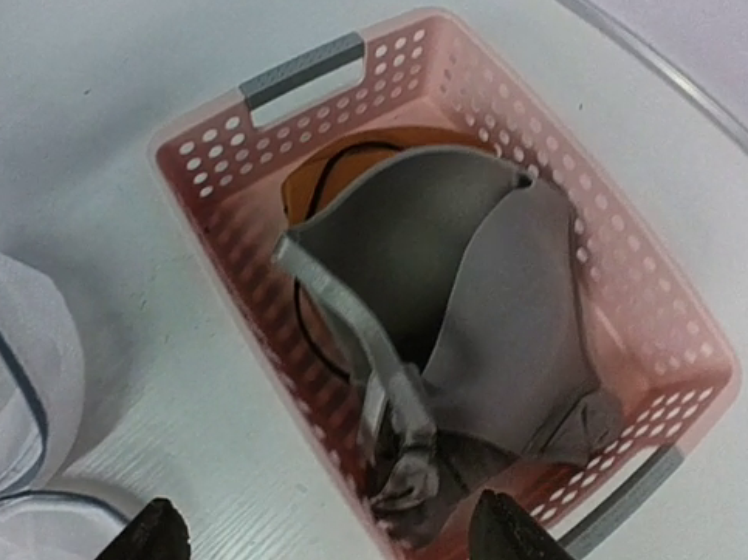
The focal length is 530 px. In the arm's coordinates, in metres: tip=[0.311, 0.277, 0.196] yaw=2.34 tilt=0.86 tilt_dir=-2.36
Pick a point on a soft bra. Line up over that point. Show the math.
Soft bra: pixel (463, 288)
Spot straight below the gripper: (335, 495)
Error right in the picture ~ 0.059 m
Error up in the picture ~ 0.090 m
Picture right, in the arm's axes = (cos(yaw), sin(yaw)) = (cos(2.34), sin(2.34)) = (-0.696, 0.718)
Picture up, in the arm's axes = (-sin(yaw), cos(yaw)) = (-0.718, -0.696)
Move = error right * picture right + error up * picture up = 0.059 * (-0.696, 0.718) + 0.090 * (-0.718, -0.696) = (-0.106, -0.020) m
Goal = tip + move = (0.311, 0.277) + (-0.106, -0.020) = (0.205, 0.257) m
Distance to move = sqrt((-0.106)**2 + (-0.020)**2) = 0.108 m
Lined up before the move (within 0.02 m)? 0.108 >= 0.02, so no
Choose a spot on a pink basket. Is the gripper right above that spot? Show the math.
Pink basket: pixel (203, 180)
Spot straight below the gripper: (335, 495)
Error right in the picture ~ -0.079 m
Error up in the picture ~ 0.178 m
Picture right, in the arm's axes = (cos(yaw), sin(yaw)) = (cos(2.34), sin(2.34)) = (-0.696, 0.718)
Picture up, in the arm's axes = (-sin(yaw), cos(yaw)) = (-0.718, -0.696)
Move = error right * picture right + error up * picture up = -0.079 * (-0.696, 0.718) + 0.178 * (-0.718, -0.696) = (-0.073, -0.181) m
Goal = tip + move = (0.311, 0.277) + (-0.073, -0.181) = (0.238, 0.096) m
Distance to move = sqrt((-0.073)**2 + (-0.181)**2) = 0.195 m
Lined up (within 0.02 m)? 0.195 >= 0.02, so no
